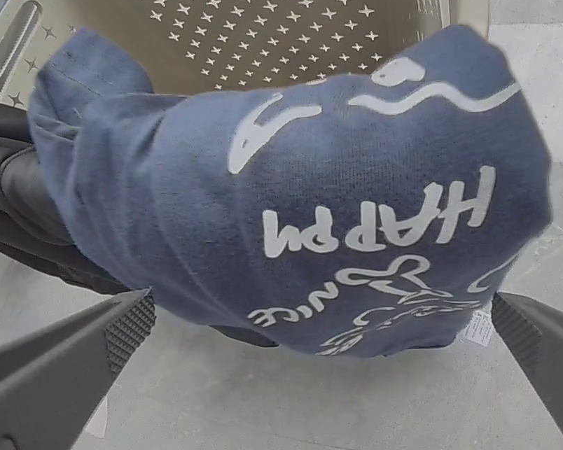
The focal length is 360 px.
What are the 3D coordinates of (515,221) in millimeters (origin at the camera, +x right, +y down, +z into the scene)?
(55, 2, 78)

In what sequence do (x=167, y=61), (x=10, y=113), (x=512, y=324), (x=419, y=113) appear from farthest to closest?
(x=167, y=61) > (x=10, y=113) > (x=512, y=324) > (x=419, y=113)

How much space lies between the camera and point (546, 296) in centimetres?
34.6

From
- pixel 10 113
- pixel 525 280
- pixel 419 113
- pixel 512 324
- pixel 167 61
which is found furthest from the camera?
pixel 167 61

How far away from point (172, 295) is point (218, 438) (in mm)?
410

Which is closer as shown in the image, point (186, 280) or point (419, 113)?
point (419, 113)

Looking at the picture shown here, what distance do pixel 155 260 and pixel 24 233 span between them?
206mm

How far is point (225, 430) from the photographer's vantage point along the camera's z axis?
1.461ft

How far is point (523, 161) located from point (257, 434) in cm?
45.7

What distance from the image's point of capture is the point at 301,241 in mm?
87

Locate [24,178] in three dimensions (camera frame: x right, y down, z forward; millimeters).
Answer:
(-142, -17, 181)

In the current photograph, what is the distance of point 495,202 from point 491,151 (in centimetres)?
1.3

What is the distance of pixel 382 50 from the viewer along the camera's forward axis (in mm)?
363

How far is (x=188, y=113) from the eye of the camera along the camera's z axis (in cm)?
9.4

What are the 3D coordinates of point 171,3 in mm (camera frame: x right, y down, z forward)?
(-127, -234, 340)

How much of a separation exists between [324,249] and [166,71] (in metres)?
0.441

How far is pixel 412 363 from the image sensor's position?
1.268 ft

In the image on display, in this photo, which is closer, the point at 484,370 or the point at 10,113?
the point at 10,113

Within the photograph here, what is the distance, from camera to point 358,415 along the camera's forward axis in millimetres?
396

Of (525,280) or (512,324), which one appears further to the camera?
(525,280)

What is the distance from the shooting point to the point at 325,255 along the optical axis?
90 millimetres

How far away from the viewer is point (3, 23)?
256 mm

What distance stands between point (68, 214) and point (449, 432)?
0.413 metres
